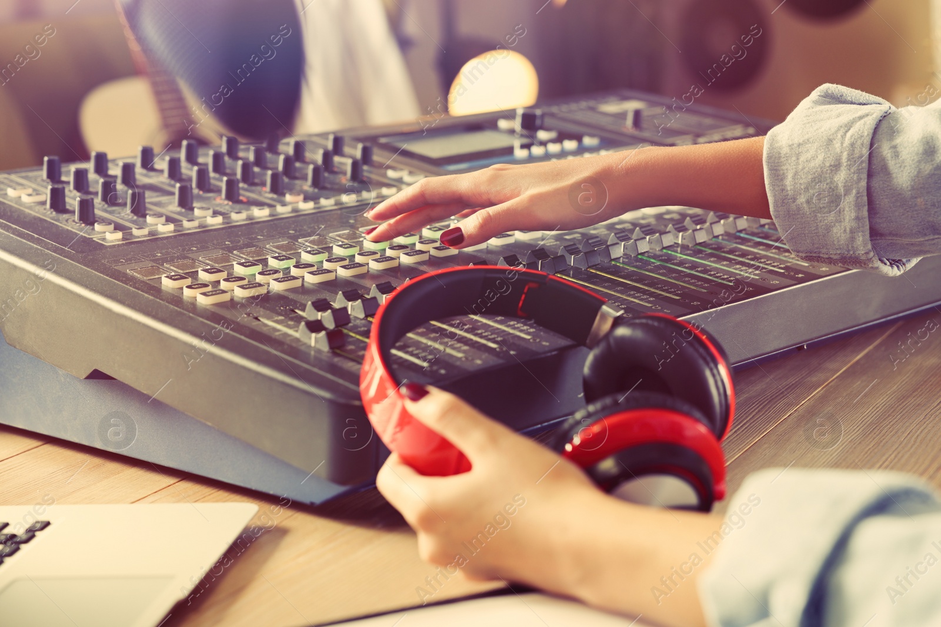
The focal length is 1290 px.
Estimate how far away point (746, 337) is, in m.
0.789
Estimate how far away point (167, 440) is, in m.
0.699
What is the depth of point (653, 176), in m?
0.833
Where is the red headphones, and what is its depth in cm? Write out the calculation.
Position in the image: (619, 382)
Opposite edges: (374, 325), (727, 429)
Size in pixels = sqrt((727 - 374)^2 + (429 - 325)^2) = 368 px
True size: about 17.1 cm
Distance = focal length * true size / size in pixels = 1290 * 17.1 / 368 = 59.9 cm
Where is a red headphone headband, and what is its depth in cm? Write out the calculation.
Position in the image: (457, 302)
Opposite edges: (365, 409), (559, 277)
Size in pixels = sqrt((559 - 365)^2 + (409 - 277)^2) = 235 px
True size: about 11.6 cm
Distance = focal length * true size / size in pixels = 1290 * 11.6 / 235 = 63.7 cm
